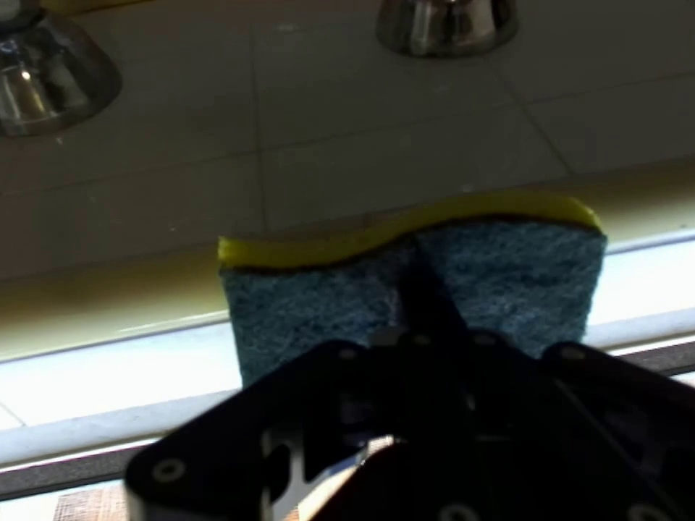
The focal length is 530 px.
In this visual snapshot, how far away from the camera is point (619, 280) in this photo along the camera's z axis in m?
0.200

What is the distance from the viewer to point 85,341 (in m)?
0.177

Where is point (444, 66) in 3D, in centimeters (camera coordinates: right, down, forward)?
(4.5, -9.0, 24.8)

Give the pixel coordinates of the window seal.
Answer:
(108, 373)

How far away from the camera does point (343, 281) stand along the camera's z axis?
0.159 m

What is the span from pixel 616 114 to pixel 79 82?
0.235 metres

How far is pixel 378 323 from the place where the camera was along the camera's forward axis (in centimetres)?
17.0

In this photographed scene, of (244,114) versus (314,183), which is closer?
(314,183)

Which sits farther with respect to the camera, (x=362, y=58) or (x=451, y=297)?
(x=362, y=58)

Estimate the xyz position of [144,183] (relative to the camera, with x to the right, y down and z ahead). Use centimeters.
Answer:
(-8.1, -3.1, 20.8)

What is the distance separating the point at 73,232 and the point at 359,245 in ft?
0.360

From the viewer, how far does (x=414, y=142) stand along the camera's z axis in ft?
0.688

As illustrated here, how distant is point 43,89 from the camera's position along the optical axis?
0.240m

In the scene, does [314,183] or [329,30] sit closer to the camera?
[314,183]

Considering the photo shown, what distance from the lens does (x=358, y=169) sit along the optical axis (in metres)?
0.201

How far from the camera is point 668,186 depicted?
0.602ft

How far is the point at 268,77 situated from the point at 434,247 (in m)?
0.148

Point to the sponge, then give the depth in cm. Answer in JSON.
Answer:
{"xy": [303, 311], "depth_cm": 16.3}

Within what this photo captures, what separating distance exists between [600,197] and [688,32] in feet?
0.404
